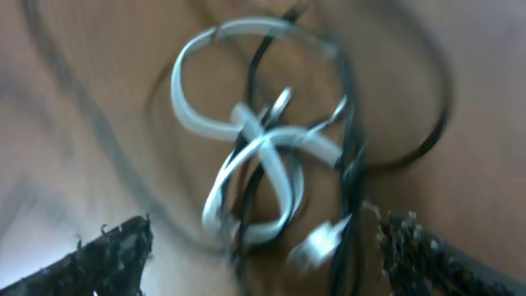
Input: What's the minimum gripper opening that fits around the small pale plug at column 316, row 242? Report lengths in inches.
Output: 0.8 in
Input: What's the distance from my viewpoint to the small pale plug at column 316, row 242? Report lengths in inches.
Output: 7.3 in
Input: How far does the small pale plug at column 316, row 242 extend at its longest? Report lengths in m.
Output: 0.053 m
